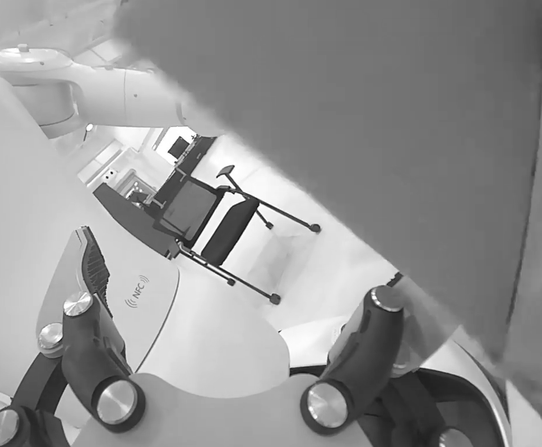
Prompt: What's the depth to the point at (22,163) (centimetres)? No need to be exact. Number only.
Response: 23

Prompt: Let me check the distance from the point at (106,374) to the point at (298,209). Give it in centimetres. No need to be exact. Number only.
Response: 175

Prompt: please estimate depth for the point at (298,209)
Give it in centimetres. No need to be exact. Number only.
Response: 180

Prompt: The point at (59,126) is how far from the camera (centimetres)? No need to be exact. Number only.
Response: 39

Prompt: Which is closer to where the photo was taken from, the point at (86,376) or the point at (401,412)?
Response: point at (86,376)

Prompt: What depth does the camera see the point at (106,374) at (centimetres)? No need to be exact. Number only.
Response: 6

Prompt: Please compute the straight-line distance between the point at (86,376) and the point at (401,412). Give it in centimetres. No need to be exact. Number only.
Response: 9

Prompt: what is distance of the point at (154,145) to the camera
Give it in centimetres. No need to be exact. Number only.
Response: 470

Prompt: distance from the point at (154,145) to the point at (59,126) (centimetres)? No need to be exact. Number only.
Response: 477

